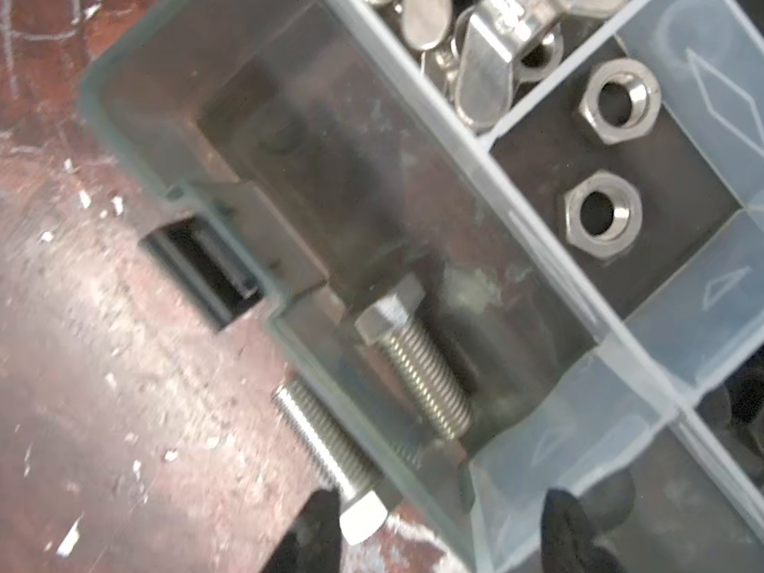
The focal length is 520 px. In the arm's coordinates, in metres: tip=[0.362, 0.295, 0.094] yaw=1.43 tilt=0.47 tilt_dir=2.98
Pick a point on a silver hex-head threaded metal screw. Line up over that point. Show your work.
Silver hex-head threaded metal screw: at (389, 327)
Spot straight below the gripper: (428, 392)
Error right in the picture ≈ -0.011 m
Error up in the picture ≈ 0.021 m
Picture right, in the arm's axes = (cos(yaw), sin(yaw)) = (cos(1.43), sin(1.43)) = (0.140, 0.990)
Picture up, in the arm's axes = (-sin(yaw), cos(yaw)) = (-0.990, 0.140)
Move = error right · picture right + error up · picture up = -0.011 · (0.140, 0.990) + 0.021 · (-0.990, 0.140) = (-0.022, -0.008) m
Target = tip + move = (0.362, 0.295) + (-0.022, -0.008) = (0.340, 0.287) m
Length of the move = √((-0.022)² + (-0.008)²) = 0.023 m
Already lined up (within 0.02 m)? 0.023 ≥ 0.02, so no
